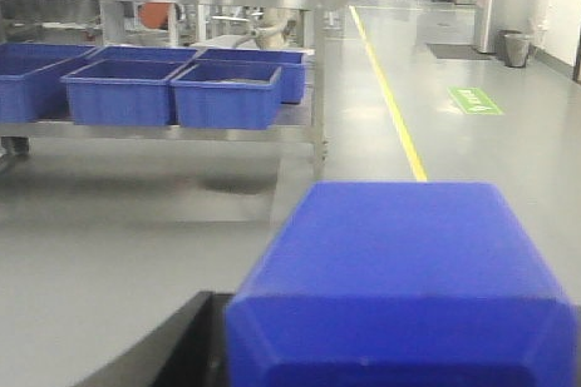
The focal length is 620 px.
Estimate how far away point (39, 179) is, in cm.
268.0
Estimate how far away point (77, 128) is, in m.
2.165
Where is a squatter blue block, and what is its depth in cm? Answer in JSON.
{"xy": [400, 328], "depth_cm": 7.4}
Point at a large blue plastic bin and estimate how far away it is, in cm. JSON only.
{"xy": [218, 94], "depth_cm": 215.8}
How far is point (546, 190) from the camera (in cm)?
282.1
